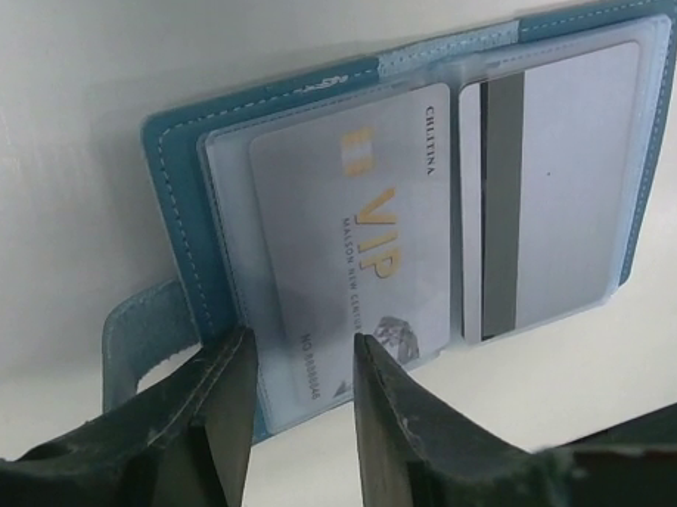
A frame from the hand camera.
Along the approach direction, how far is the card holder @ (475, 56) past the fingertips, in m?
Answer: 0.051 m.
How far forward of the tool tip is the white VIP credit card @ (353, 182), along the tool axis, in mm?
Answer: 26 mm.
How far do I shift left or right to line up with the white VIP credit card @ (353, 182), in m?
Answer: 0.013 m right.
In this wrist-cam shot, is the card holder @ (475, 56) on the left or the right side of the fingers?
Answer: Right.
